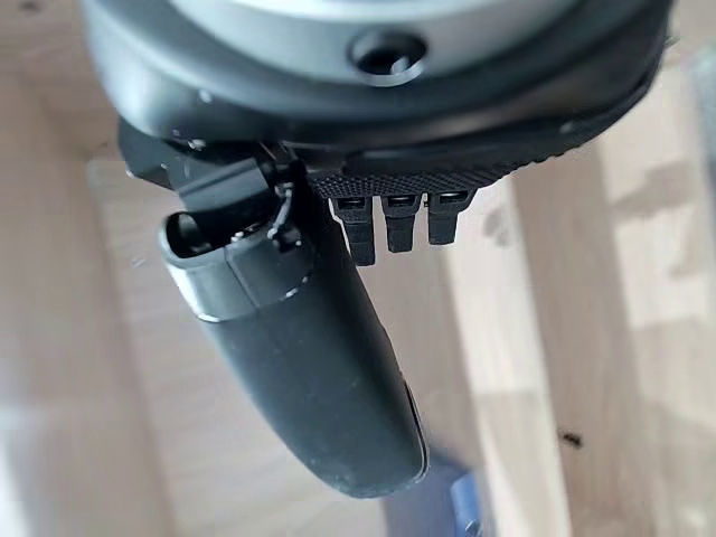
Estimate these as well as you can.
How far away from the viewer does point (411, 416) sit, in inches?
3.4
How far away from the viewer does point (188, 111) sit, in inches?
1.8
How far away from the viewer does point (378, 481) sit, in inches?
3.3
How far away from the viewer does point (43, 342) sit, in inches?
7.7
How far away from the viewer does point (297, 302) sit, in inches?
2.3
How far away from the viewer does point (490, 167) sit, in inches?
2.5
